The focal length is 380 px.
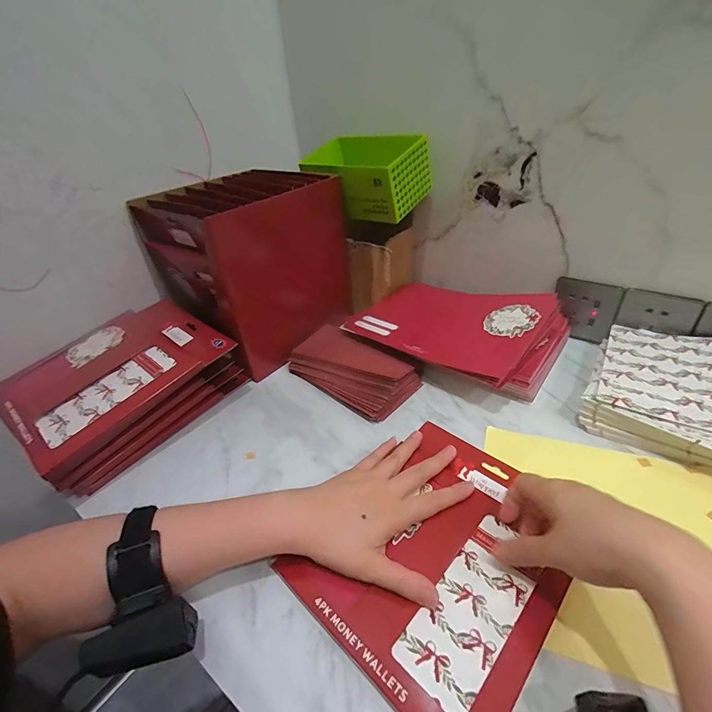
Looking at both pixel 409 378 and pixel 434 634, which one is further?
pixel 409 378

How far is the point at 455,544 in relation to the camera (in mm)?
333

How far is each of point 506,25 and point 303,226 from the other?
1.140 ft

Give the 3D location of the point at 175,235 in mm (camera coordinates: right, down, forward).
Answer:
(-238, -159, 500)

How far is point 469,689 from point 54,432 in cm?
44.2

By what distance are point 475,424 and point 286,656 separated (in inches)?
11.79

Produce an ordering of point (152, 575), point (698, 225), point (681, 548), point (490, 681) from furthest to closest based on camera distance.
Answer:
point (698, 225)
point (152, 575)
point (490, 681)
point (681, 548)

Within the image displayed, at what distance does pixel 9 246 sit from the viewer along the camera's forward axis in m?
0.473

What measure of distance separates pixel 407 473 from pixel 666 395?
300mm

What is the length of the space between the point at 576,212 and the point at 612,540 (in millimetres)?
448

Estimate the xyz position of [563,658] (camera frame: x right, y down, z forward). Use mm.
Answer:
(150, 219, 273)

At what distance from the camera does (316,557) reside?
1.020 ft

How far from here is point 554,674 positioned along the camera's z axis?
268 millimetres

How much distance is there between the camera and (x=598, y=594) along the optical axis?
30.4cm

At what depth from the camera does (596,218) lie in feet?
1.669

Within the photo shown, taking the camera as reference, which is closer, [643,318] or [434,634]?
[434,634]

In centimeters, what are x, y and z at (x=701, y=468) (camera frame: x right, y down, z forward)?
(35.6, 11.6, 39.0)

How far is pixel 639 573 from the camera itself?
0.679 ft

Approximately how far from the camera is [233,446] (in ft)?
1.512

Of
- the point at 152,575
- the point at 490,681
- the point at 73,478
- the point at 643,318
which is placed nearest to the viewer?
the point at 490,681

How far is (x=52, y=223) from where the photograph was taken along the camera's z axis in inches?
19.03

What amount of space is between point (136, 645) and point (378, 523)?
0.642ft
